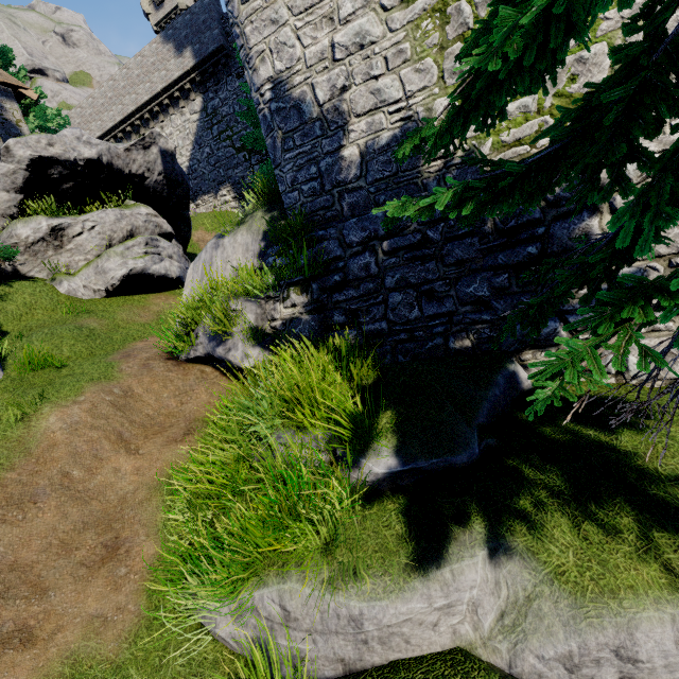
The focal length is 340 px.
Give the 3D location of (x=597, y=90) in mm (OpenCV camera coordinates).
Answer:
(1920, -1849, 2523)

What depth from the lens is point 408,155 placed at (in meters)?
3.16

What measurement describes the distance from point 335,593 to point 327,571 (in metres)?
0.19

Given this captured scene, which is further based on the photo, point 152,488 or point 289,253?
point 289,253

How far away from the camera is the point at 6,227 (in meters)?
9.97

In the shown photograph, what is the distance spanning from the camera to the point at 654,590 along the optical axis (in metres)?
2.67

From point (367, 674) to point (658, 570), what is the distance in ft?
8.32

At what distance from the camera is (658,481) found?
3.22m

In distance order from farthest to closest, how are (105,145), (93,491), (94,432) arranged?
(105,145)
(94,432)
(93,491)

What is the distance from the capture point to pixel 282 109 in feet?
20.3

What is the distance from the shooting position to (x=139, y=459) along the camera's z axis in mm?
5289

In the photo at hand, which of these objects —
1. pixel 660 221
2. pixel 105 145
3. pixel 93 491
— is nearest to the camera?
pixel 660 221

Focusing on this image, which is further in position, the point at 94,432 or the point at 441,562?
the point at 94,432

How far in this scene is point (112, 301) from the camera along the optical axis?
416 inches

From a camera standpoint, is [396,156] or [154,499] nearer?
[396,156]

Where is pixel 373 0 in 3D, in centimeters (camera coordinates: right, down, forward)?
(52, -515, 516)

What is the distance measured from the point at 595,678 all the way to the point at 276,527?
2.80 m

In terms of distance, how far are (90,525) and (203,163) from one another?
77.0ft

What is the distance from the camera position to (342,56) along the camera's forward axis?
5.55 m

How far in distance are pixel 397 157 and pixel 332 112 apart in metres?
3.42

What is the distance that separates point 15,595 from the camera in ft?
11.6

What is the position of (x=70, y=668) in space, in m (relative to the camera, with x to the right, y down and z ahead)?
(-2.51, 3.08, 3.17)

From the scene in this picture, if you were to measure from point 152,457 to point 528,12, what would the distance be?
6.46 meters
